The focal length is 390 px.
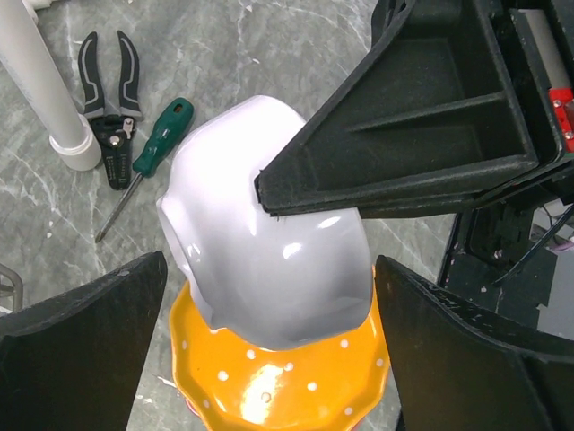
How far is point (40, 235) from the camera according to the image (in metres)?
0.339

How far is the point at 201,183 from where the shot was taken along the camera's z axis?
0.130 m

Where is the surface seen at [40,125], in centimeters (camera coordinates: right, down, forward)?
(-23.6, -8.6, 36.7)

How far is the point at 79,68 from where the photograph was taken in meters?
0.385

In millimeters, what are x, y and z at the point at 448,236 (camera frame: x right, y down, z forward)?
(180, 24, 431)

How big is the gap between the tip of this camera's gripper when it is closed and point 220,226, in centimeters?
3.0

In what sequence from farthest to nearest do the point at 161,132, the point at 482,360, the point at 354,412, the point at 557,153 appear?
1. the point at 161,132
2. the point at 354,412
3. the point at 557,153
4. the point at 482,360

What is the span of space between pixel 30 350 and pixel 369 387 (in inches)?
12.49

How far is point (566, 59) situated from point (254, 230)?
0.107m

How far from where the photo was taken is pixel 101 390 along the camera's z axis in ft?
0.323

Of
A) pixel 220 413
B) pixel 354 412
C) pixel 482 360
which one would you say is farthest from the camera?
pixel 354 412

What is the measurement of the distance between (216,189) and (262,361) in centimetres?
23.7

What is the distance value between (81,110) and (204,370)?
0.892 ft

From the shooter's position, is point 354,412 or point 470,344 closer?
point 470,344

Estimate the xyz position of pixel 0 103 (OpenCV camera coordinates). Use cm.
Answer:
(-27.4, -10.7, 36.5)

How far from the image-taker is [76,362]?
8.7 centimetres

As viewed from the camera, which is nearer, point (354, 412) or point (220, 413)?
point (220, 413)

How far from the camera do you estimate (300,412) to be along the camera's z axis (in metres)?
0.323

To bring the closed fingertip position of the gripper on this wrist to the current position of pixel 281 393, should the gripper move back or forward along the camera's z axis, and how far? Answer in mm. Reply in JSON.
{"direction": "forward", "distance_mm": 174}

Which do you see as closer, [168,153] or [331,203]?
[331,203]

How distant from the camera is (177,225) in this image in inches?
5.31

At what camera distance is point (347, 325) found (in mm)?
140

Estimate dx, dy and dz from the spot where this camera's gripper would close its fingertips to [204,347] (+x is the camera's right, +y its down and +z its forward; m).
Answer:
(-0.061, 0.089, 0.165)

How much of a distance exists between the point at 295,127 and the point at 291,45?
369 mm

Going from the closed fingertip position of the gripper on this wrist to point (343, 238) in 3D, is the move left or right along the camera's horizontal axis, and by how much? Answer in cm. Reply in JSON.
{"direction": "right", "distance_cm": 2.5}

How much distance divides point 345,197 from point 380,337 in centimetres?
27.3

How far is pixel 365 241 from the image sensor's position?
128 mm
